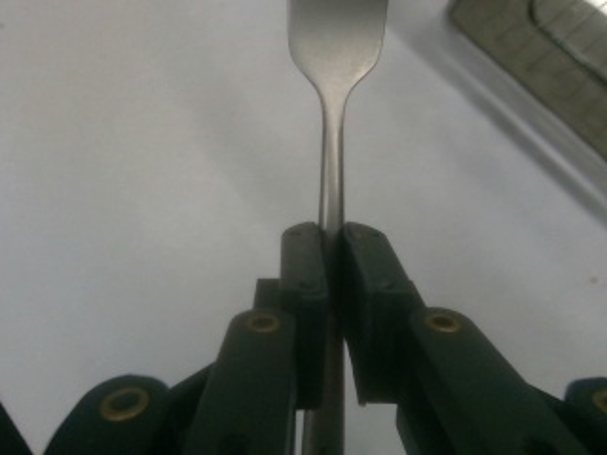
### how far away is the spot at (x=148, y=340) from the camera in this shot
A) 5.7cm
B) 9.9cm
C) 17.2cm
C

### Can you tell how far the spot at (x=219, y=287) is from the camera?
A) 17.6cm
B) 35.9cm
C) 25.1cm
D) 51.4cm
A

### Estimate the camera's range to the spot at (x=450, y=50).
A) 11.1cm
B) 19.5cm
B

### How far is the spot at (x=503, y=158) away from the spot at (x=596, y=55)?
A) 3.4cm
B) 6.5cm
B

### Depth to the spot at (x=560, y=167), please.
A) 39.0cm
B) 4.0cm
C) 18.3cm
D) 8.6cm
C

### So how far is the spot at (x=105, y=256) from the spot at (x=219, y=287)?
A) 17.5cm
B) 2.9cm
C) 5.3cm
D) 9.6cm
C

